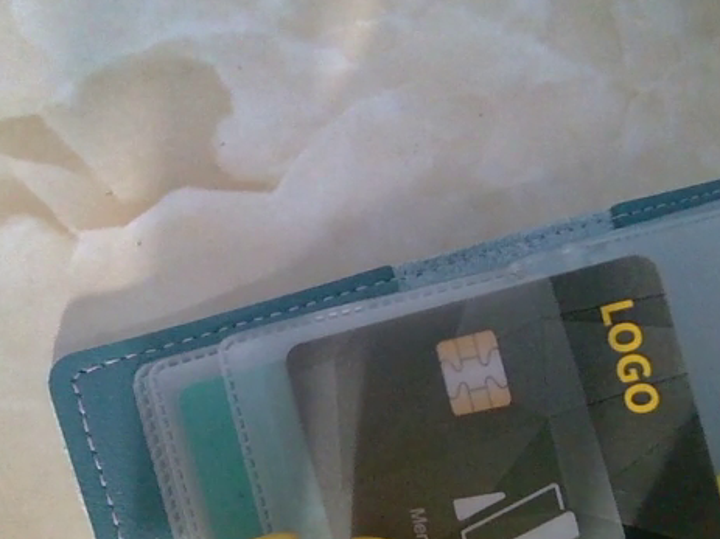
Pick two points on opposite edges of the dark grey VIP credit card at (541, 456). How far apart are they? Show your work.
Real size ≈ 5.6 cm
Endpoints: (330, 516), (695, 414)
Apparent size = √((695 - 330)² + (516 - 414)²) = 379 px
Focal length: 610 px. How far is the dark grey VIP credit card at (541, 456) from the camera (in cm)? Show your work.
Distance = focal length · real size / apparent size = 610 · 5.6 / 379 = 9.0 cm
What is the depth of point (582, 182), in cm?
13.4
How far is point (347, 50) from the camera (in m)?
0.116
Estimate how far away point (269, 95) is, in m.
0.110
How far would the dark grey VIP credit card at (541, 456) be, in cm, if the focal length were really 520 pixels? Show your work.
Distance = focal length · real size / apparent size = 520 · 5.6 / 379 = 7.7 cm
